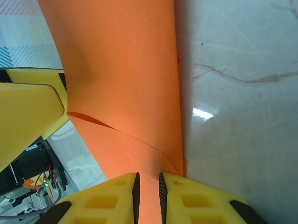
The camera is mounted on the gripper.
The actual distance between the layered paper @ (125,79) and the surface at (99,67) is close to 21 mm.
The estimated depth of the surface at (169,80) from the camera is 68 mm.
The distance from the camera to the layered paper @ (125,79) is 85 mm.
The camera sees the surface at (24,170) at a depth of 393 mm.
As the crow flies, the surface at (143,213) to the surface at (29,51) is 289 mm.
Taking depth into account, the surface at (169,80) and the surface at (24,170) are 446 mm apart.
